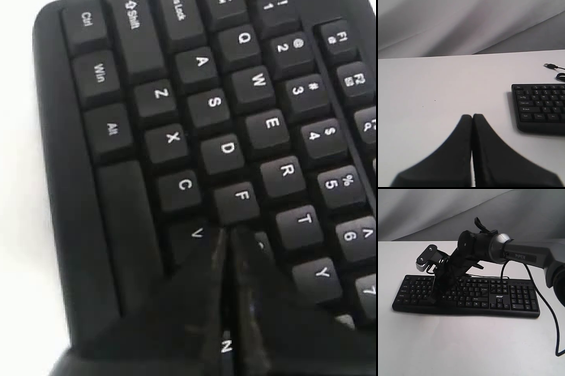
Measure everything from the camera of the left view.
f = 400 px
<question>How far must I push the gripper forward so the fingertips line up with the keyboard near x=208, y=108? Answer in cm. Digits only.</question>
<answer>5.1</answer>
